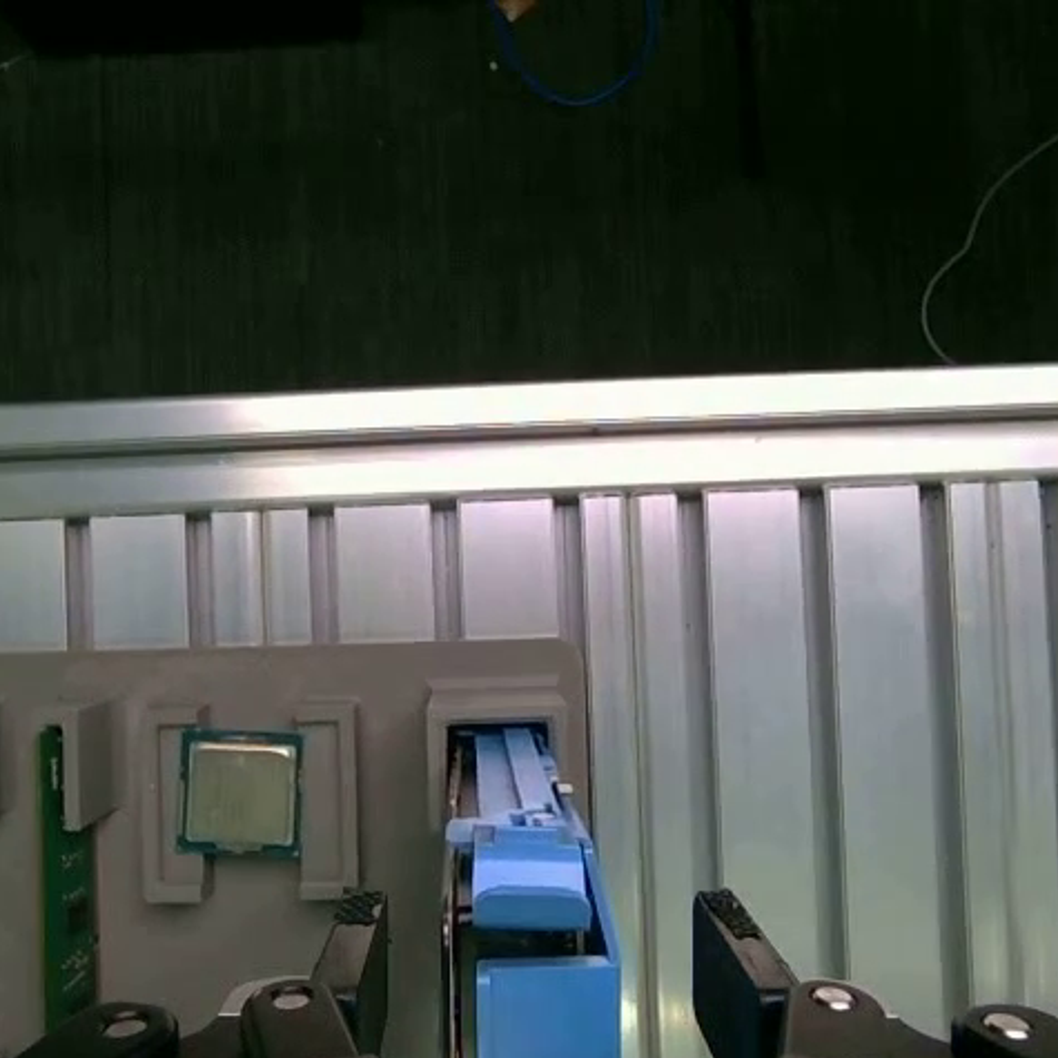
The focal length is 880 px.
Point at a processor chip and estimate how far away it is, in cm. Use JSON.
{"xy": [243, 789], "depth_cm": 25.9}
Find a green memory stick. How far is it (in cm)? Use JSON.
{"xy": [54, 894], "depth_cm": 24.9}
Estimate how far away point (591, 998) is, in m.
0.12
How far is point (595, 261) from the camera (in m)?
1.12
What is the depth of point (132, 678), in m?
0.27
